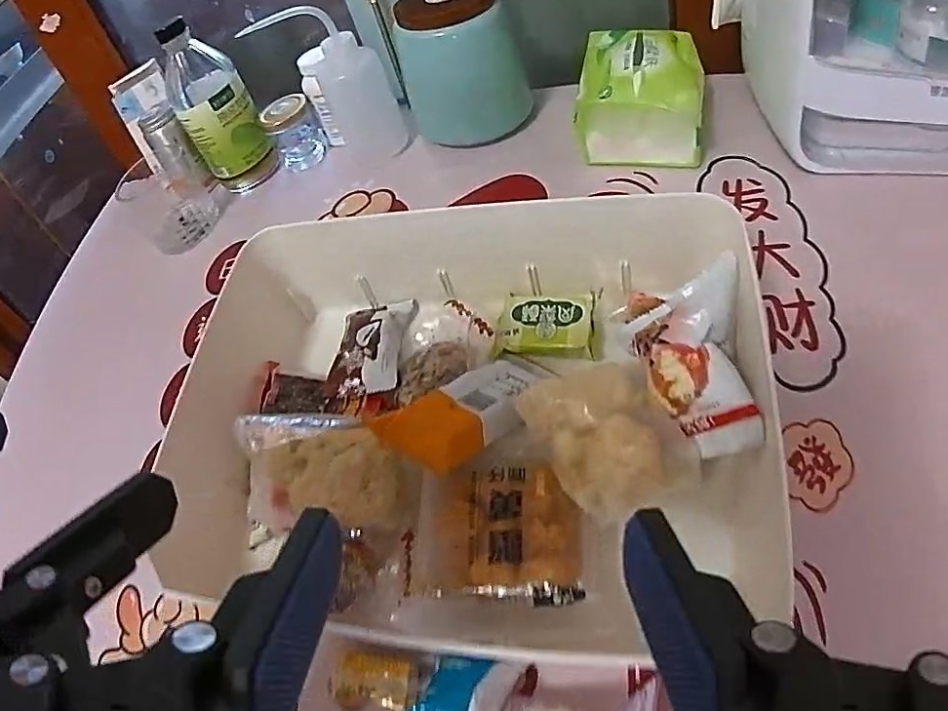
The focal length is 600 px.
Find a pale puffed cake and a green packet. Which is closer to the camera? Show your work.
Pale puffed cake: at (338, 474), depth ~ 31.6 cm
Green packet: at (545, 325), depth ~ 37.0 cm
Compare the depths: 31.6 < 37.0
Answer: pale puffed cake
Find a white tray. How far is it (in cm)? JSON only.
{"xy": [768, 474], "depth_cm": 23.8}
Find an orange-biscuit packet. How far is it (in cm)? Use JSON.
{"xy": [509, 523], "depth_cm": 27.7}
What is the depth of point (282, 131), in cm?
52.8
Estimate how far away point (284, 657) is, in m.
0.082
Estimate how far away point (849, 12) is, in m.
0.320
